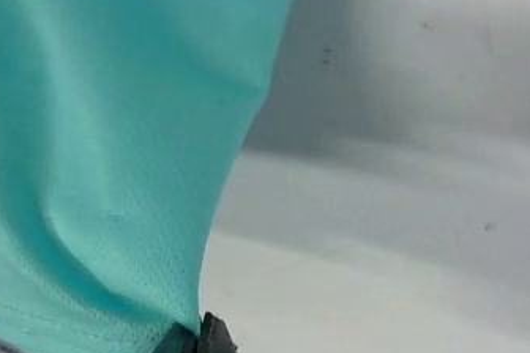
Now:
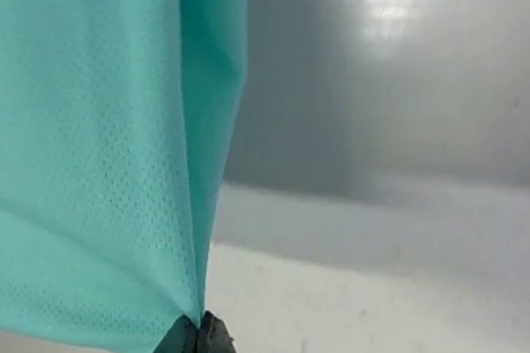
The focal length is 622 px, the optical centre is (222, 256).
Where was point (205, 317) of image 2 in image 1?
on the gripper
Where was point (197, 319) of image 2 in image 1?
on the gripper
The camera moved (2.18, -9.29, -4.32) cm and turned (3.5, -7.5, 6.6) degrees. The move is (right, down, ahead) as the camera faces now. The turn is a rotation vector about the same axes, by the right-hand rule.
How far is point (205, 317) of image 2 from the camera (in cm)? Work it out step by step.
Match in image 1: it moves with the camera, so can't triangulate
Depth ≈ 14.5 cm
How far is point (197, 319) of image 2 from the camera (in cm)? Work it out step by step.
Match in image 1: it moves with the camera, so can't triangulate
Depth ≈ 14.0 cm
